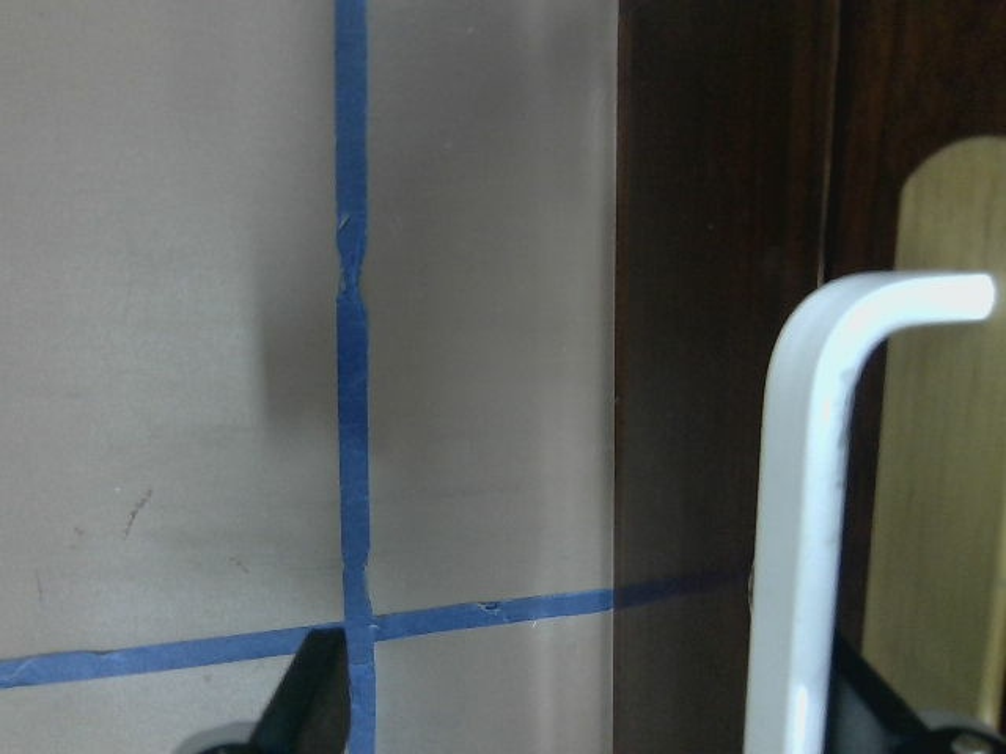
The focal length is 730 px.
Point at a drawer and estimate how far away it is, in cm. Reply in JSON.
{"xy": [715, 316], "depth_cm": 20.3}
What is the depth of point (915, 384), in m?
0.131
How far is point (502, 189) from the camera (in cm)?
25.3
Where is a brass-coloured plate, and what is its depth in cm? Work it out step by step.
Location: (945, 470)
Edges: (933, 154), (933, 709)
Span in the image = 709 - 154 = 555 px
Physical span ≈ 9.9 cm
Depth = focal length × physical span / span in the image = 730 × 9.9 / 555 = 13.0 cm
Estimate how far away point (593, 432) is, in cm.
27.8
